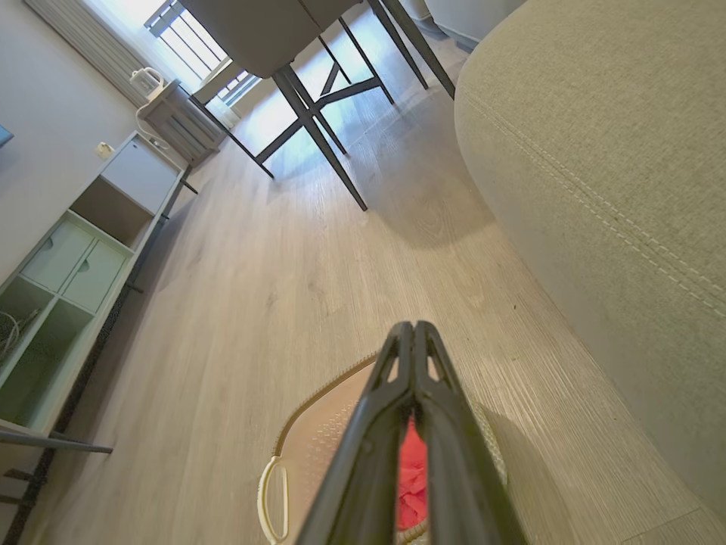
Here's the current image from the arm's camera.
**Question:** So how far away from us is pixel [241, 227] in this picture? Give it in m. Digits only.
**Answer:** 1.781

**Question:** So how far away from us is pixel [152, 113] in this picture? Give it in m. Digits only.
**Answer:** 2.722

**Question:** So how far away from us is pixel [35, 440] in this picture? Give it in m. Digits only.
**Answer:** 1.214

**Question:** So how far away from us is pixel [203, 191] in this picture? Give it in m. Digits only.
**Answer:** 2.806

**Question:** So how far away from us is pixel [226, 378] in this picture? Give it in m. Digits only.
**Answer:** 1.082

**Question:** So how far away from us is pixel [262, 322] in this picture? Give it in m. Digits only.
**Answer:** 1.134

